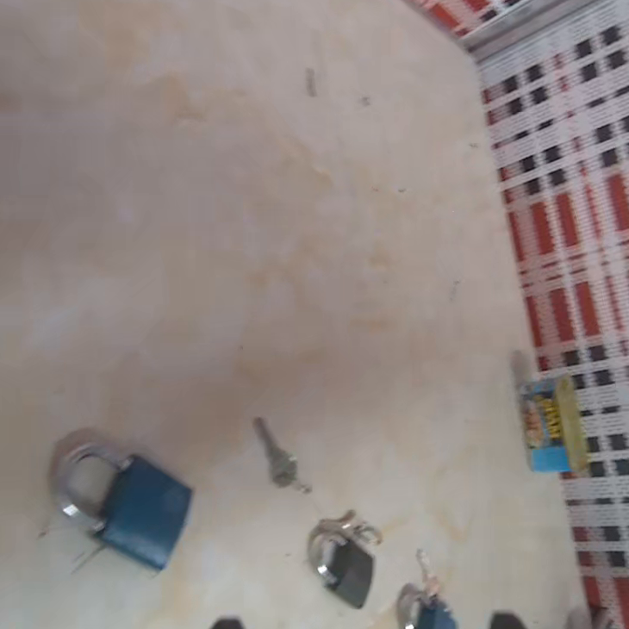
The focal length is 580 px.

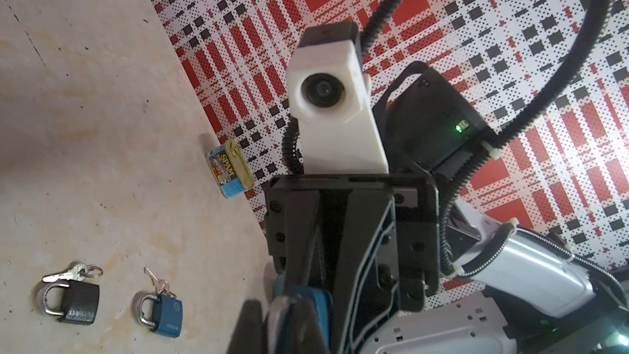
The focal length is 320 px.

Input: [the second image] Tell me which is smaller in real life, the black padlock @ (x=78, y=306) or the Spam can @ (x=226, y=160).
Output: The black padlock
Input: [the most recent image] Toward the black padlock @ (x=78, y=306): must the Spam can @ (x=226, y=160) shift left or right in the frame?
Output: Left
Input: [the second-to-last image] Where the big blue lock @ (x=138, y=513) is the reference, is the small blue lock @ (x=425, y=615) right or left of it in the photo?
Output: Right
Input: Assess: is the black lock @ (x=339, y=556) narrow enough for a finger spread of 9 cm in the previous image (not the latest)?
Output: Yes
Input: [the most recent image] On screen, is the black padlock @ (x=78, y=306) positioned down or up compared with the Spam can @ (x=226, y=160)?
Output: Down
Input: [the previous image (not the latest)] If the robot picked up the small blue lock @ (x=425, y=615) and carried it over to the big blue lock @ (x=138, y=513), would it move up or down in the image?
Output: Up
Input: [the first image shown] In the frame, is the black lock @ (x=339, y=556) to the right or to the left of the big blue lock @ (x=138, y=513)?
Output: Right
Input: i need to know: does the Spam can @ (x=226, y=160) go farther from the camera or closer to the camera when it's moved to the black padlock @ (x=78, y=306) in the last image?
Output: Closer
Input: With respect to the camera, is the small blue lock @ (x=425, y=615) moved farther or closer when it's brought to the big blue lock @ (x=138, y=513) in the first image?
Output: Closer
